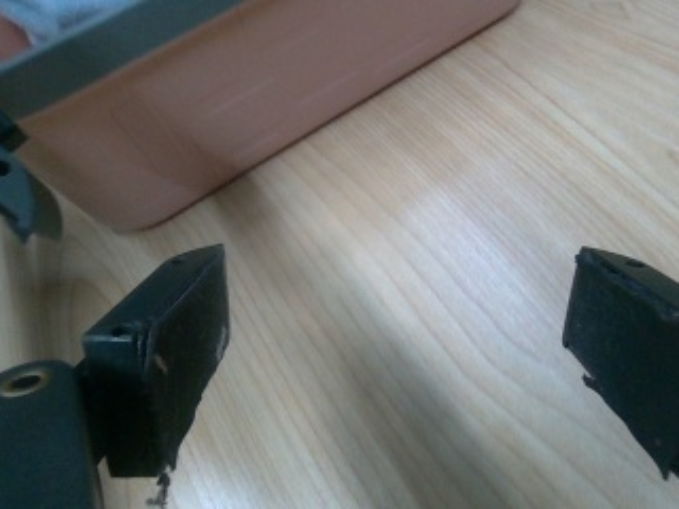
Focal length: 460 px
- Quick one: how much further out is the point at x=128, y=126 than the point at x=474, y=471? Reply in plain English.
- Close to 3.3 centimetres.
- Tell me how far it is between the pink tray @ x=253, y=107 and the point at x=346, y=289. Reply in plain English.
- ~8.4 centimetres
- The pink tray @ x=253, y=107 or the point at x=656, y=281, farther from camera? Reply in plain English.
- The pink tray @ x=253, y=107 is farther.
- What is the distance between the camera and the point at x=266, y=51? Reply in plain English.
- 17.4 centimetres, roughly.
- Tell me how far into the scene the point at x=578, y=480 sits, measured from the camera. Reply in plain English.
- It's roughly 12.5 centimetres from the lens.
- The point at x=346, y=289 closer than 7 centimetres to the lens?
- No
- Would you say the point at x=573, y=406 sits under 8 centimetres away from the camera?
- No
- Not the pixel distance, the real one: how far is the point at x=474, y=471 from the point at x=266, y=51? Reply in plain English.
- Approximately 16.0 centimetres.
